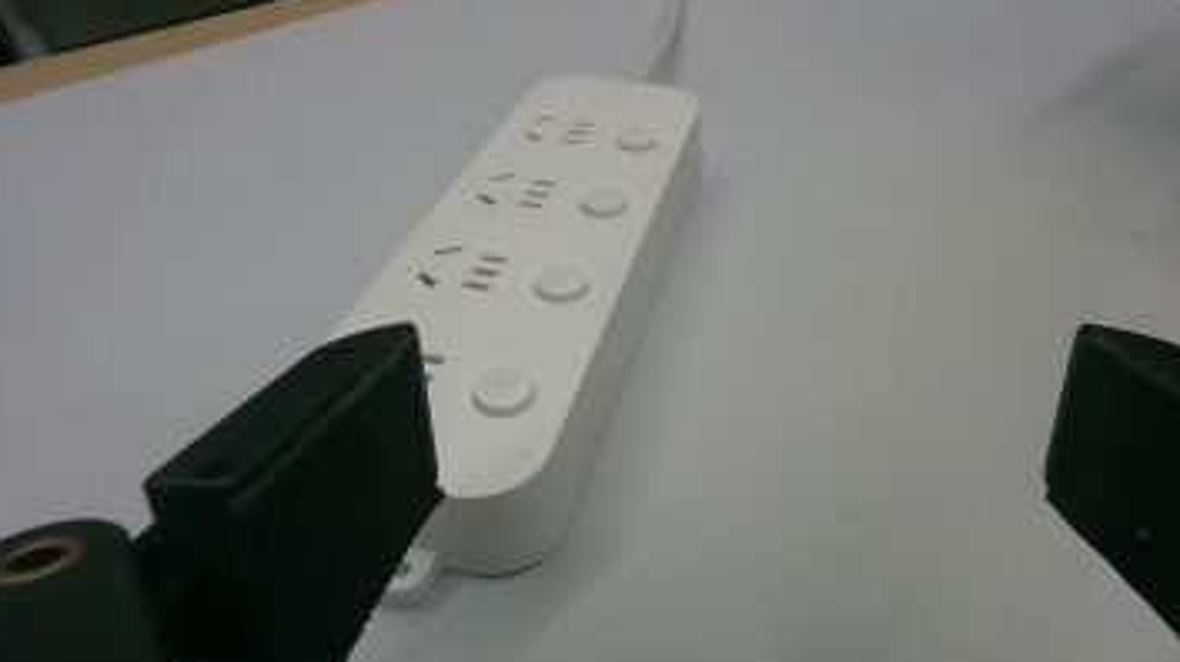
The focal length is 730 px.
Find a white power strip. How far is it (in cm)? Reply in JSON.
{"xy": [523, 272], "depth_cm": 20.8}
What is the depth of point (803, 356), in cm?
23.3
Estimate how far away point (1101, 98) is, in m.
0.368
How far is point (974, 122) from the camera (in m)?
0.347
